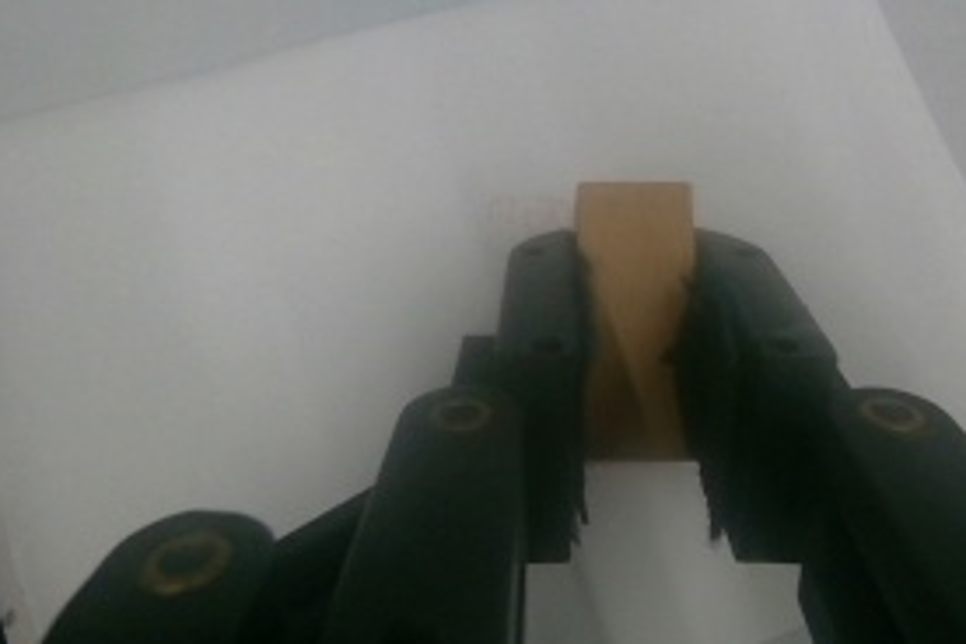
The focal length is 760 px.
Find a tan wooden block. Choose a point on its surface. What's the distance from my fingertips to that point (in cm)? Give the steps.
Where the fingertips would meet: at (629, 320), depth ≈ 11.2 cm
Tan wooden block: at (635, 278), depth ≈ 9.6 cm
Forward = object depth - fingertip depth = 9.6 - 11.2 = -1.6 cm
Right of the fingertips ≈ -0.1 cm
Down from the fingertips ≈ -0.6 cm
Straight-line distance = √(forward² + right² + down²) = √((-1.6)² + (-0.1)² + (-0.6)²) = 1.7 cm
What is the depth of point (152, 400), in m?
0.107
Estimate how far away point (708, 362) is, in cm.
8.5
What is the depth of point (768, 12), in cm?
13.5
